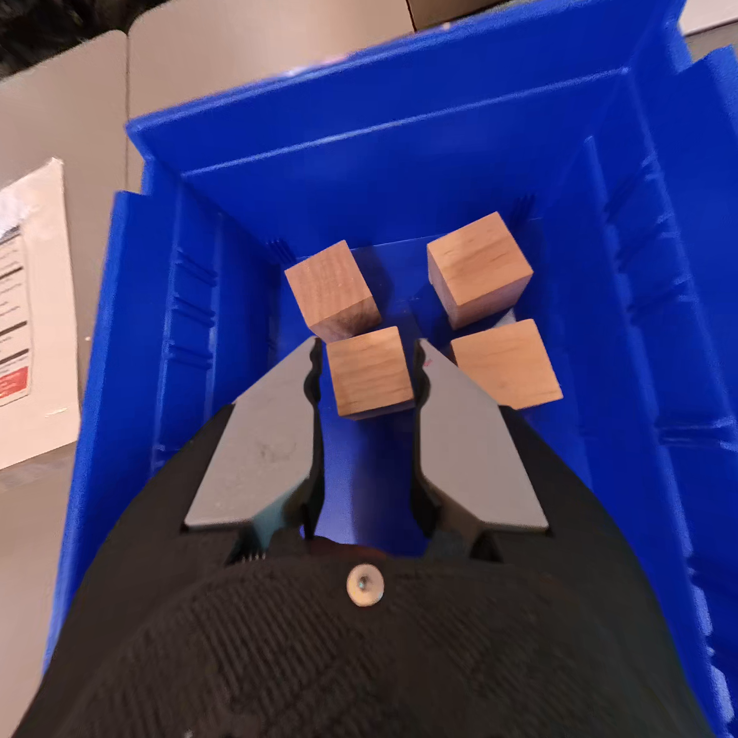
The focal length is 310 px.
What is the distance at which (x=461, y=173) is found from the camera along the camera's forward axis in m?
0.161

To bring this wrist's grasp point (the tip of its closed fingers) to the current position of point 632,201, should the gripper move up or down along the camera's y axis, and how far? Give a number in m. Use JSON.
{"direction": "up", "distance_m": 0.051}

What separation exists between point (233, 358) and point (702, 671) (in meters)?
0.229

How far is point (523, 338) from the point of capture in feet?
0.469

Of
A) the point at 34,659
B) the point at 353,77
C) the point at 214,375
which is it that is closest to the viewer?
the point at 353,77

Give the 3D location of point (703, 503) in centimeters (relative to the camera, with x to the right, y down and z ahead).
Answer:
(10.8, 4.3, 10.0)

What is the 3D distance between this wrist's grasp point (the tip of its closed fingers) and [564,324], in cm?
11.1

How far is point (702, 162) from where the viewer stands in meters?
0.094

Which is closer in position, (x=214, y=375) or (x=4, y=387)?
(x=214, y=375)

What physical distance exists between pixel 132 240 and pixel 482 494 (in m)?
0.160

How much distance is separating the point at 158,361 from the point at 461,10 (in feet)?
1.099

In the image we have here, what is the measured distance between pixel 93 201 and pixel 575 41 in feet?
1.212

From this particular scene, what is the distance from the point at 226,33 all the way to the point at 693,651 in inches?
20.19

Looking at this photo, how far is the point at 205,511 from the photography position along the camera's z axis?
64mm

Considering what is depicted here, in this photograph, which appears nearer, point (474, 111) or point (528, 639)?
point (528, 639)

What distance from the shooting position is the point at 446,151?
0.150m

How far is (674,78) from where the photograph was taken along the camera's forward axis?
3.96 inches

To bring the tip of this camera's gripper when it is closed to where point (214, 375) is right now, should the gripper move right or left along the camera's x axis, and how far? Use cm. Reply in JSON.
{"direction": "left", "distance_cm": 8.1}

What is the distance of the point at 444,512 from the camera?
6.8 cm

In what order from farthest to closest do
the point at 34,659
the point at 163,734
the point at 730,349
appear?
1. the point at 34,659
2. the point at 730,349
3. the point at 163,734

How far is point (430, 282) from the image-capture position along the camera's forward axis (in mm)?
198

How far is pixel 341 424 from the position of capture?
0.192 m

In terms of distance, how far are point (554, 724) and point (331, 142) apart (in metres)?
0.187

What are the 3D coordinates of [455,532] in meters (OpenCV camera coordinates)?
(0.018, 0.035, 0.066)

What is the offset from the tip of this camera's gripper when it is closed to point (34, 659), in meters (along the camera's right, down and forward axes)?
(-0.223, 0.209, 0.055)

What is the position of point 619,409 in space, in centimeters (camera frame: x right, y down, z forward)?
(10.9, 1.8, 13.5)
